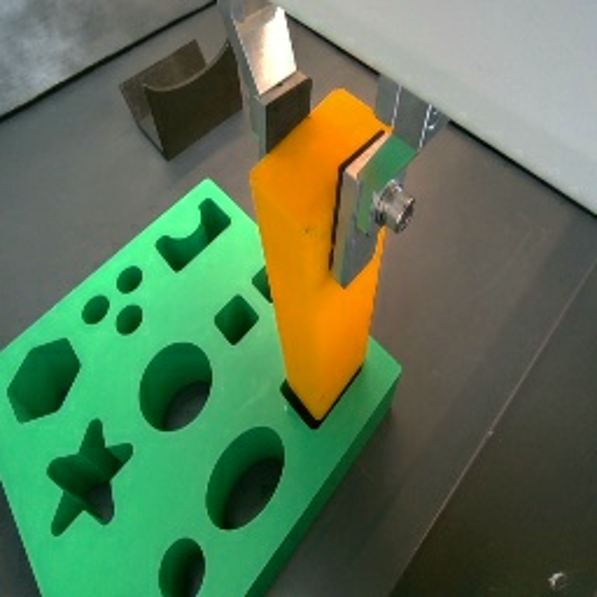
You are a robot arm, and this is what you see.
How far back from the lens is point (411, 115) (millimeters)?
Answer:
about 95 millimeters
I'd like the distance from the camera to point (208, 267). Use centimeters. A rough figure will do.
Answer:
about 31 centimeters
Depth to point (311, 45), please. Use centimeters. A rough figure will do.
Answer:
about 55 centimeters
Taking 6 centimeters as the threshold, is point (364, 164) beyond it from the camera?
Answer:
yes
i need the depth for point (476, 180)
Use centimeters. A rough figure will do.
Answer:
about 40 centimeters
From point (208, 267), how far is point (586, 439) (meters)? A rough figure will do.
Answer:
about 0.26 meters
